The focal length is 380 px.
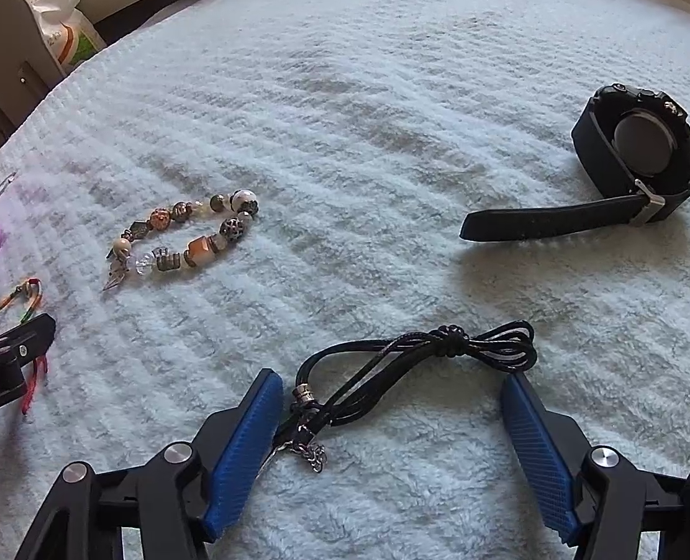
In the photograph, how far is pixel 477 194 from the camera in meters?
0.152

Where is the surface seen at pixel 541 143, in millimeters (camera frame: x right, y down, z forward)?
(99, -72, 170)

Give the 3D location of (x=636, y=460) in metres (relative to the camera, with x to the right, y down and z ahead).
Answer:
(0.086, 0.055, 0.080)

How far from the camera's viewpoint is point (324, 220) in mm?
159

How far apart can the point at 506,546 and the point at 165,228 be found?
0.194 meters

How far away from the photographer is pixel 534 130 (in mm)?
177

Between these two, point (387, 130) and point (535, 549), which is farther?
point (387, 130)

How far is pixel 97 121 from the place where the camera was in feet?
0.998

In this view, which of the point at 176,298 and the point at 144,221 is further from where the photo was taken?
the point at 144,221

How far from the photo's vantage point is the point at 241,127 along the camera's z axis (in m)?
0.222

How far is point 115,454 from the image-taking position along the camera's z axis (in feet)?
0.364

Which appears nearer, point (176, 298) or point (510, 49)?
point (176, 298)

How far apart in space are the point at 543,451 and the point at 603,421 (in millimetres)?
36

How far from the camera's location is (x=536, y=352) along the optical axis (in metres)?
0.105

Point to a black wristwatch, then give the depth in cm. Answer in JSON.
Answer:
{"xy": [638, 159], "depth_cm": 14.1}

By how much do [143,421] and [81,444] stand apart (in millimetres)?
36

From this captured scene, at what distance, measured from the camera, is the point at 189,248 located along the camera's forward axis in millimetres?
158

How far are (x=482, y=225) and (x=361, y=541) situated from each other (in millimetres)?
109

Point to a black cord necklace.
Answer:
[452, 341]

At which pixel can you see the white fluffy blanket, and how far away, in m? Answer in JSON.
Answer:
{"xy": [389, 84], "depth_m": 0.221}
